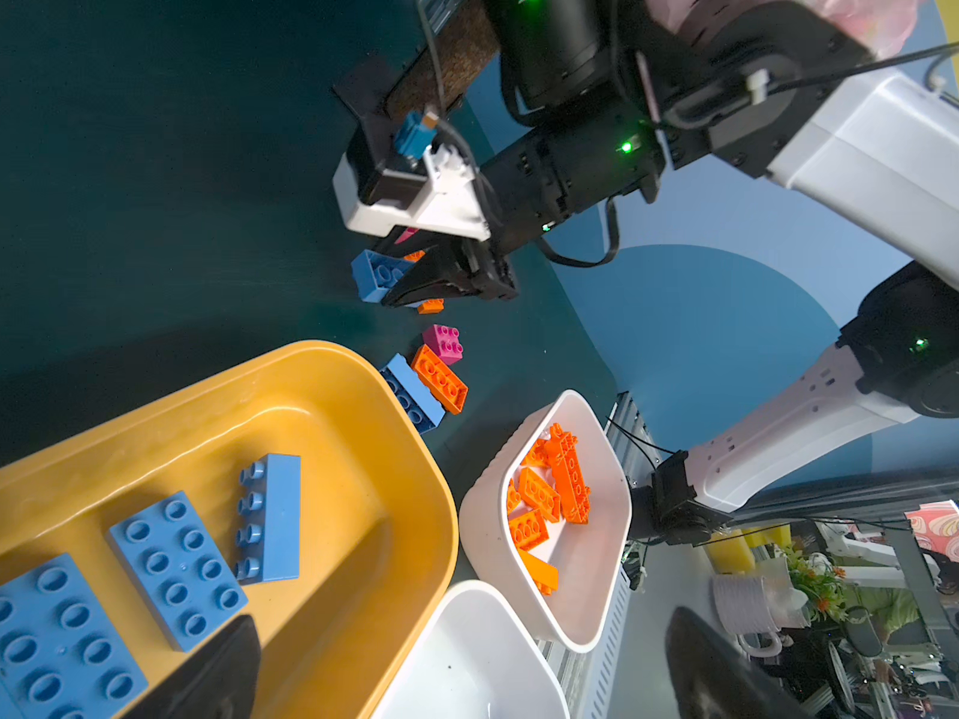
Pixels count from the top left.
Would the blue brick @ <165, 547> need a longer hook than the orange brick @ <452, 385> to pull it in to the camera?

no

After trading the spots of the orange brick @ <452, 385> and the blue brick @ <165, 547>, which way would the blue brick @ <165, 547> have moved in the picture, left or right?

right

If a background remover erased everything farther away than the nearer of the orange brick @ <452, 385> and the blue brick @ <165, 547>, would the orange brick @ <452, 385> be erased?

yes

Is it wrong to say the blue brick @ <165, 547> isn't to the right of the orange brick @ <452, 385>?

no

